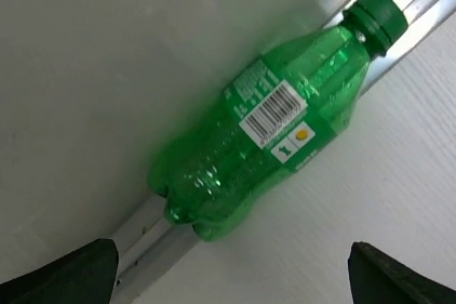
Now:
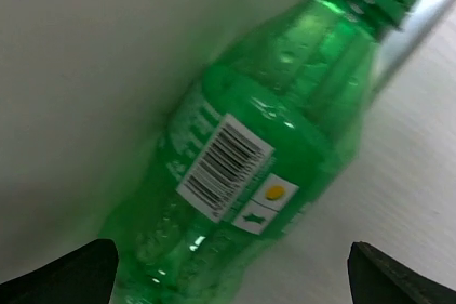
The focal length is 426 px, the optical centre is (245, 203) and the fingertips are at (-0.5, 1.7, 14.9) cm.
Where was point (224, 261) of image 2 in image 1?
[256, 179]
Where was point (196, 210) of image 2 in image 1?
[248, 138]
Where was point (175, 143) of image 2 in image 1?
[242, 95]
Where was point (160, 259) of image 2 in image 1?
[209, 170]
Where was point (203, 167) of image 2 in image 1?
[261, 110]
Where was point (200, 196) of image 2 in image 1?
[254, 129]
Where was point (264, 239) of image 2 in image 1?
[285, 169]
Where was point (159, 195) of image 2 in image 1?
[222, 127]
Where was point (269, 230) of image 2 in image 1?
[290, 162]
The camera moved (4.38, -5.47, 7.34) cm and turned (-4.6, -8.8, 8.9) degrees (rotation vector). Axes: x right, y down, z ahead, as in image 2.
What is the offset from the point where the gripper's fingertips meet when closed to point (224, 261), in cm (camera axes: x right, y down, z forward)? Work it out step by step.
In image 1: (256, 179)
Lens distortion: small
With the camera's turn undone = (256, 179) rotated by (4.6, 8.8, -8.9) degrees = (316, 137)
Disparity in y = 137 - 261 = -124 px
Pixels from centre = 137 - 203 = -66 px
Depth = (focal length * move down - pixels from centre * move ahead) / disparity = (426 * (-5.47) - (-66) * 7.34) / (-124) = (-2330.22 - (-484.44)) / (-124) = -1845.78 / (-124) = 14.9 cm
Right of the camera = (x - centre x) * depth / focal length = (224 - 245) * 14.9 / 426 = -0.7 cm
Down from the camera = (y - centre y) * depth / focal length = (261 - 203) * 14.9 / 426 = 2.0 cm
Offset = (right, down, depth) - fingertips = (-0.7, 2.0, 14.9) - (-0.5, 1.7, 14.9) = (-0.2, 0.3, 0.0) cm
Between the fingers? yes
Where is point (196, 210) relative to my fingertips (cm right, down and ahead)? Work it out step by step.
In image 1: (248, 138)
Lens distortion: small
With the camera's turn undone = (248, 138) rotated by (4.6, 8.8, -8.9) degrees = (301, 97)
Disparity in y = 97 - 210 = -113 px
Pixels from centre = 97 - 203 = -106 px
Depth = (focal length * move down - pixels from centre * move ahead) / disparity = (426 * (-5.47) - (-106) * 7.34) / (-113) = (-2330.22 - (-778.04)) / (-113) = -1552.18 / (-113) = 13.7 cm
Right of the camera = (x - centre x) * depth / focal length = (196 - 245) * 13.7 / 426 = -1.6 cm
Down from the camera = (y - centre y) * depth / focal length = (210 - 203) * 13.7 / 426 = 0.2 cm
Offset = (right, down, depth) - fingertips = (-1.6, 0.2, 13.7) - (-0.5, 1.7, 14.9) = (-1.1, -1.5, -1.2) cm
Between the fingers? no
